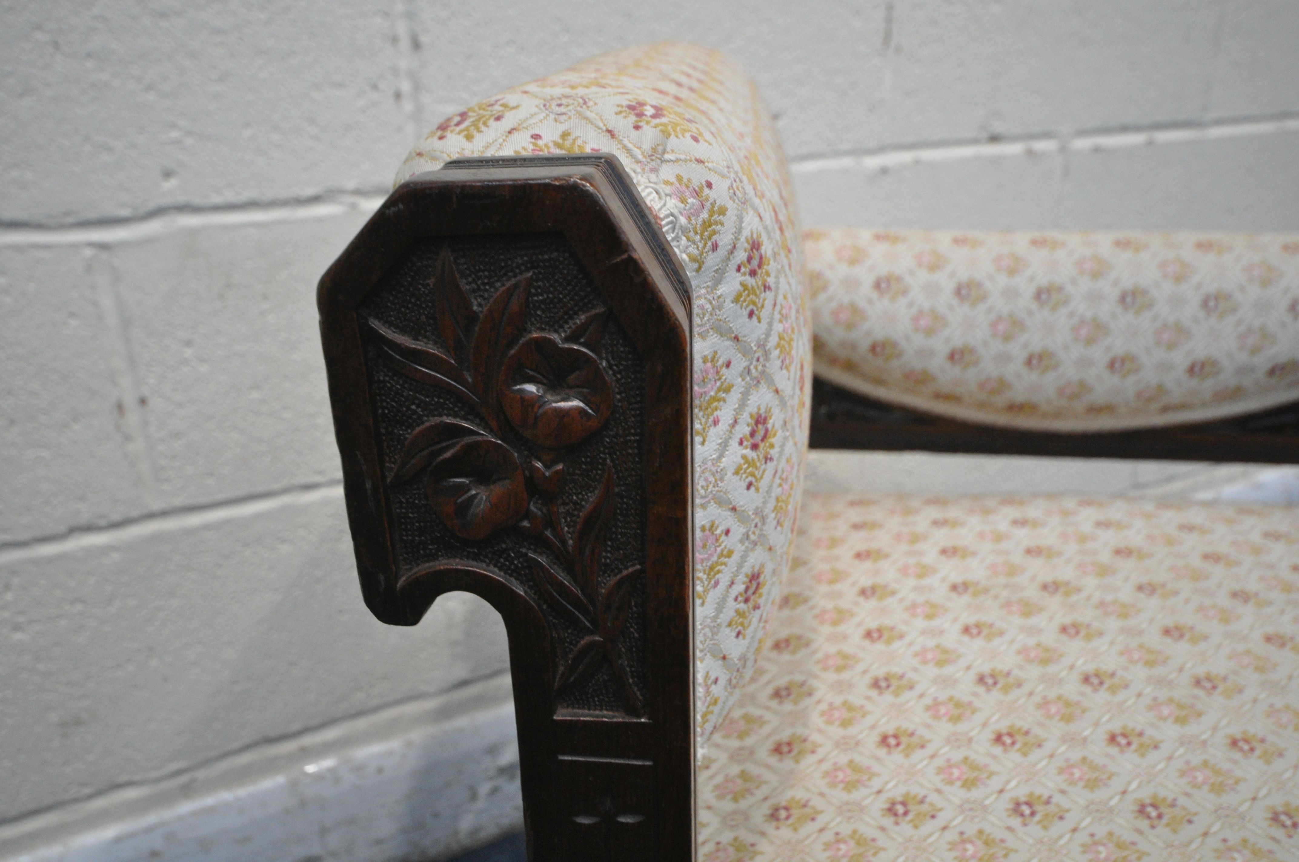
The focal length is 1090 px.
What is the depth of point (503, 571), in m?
0.374
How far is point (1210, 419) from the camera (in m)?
0.787
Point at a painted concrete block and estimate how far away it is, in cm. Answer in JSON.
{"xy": [234, 355], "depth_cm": 84.9}
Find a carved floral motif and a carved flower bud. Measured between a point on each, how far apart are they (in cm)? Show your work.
Carved floral motif: at (529, 470), depth ≈ 36.0 cm
Carved flower bud: at (555, 391), depth ≈ 35.2 cm
Gap across the image ≈ 2.7 cm
Depth gap = 36.0 - 35.2 = 0.8 cm
Straight-line distance = sqrt(gap across the image^2 + depth gap^2) = sqrt(2.7^2 + 0.8^2) = 2.8 cm
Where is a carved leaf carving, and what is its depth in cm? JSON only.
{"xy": [594, 532], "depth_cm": 36.7}
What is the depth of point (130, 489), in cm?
83.7
